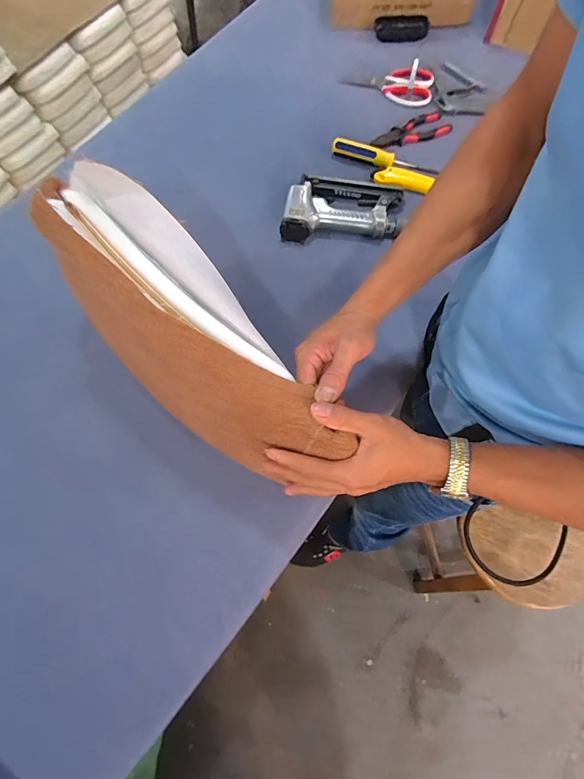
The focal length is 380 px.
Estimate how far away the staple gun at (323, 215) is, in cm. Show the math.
Opposite edges: (284, 207), (402, 221)
Real span parallel to the image plane ≈ 20.4 cm
Span in the image = √((402 - 284)² + (221 - 207)²) = 119 px
Depth = focal length × real span / span in the image = 380 × 20.4 / 119 = 65.1 cm
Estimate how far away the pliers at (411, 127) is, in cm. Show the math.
Opposite edges: (370, 144), (446, 122)
Real span parallel to the image plane ≈ 14.9 cm
Span in the image = √((446 - 370)² + (144 - 122)²) = 79 px
Depth = focal length × real span / span in the image = 380 × 14.9 / 79 = 71.7 cm
